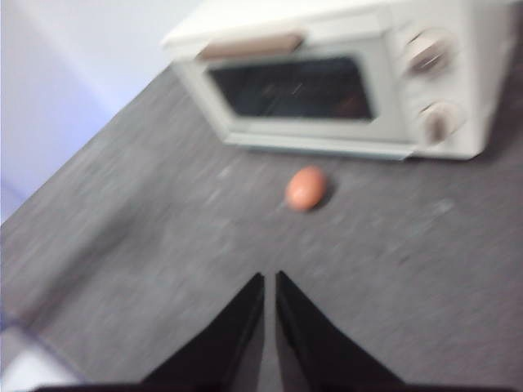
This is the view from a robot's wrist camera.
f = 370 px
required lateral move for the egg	Right.
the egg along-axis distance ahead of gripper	304 mm.
